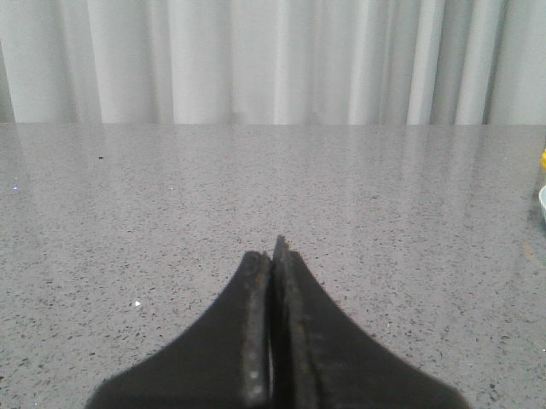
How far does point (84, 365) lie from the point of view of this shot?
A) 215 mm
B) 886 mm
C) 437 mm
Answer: A)
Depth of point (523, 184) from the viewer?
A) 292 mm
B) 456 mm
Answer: B)
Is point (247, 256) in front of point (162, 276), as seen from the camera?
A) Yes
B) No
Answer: A)
